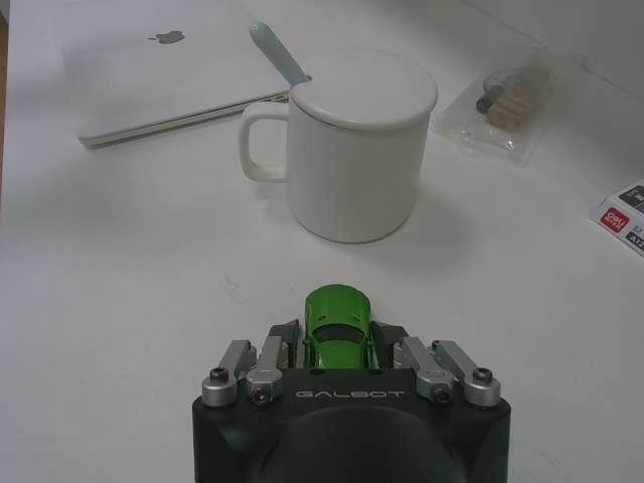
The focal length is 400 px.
The white cup vs the closed silver laptop, which is nearer the lens? the white cup
What distance is the tiny green toy car from the camera at? about 8.0 in
Looking at the white cup, how wide is it? about 4.4 in
How distant is the white cup from the closed silver laptop? about 10.8 in
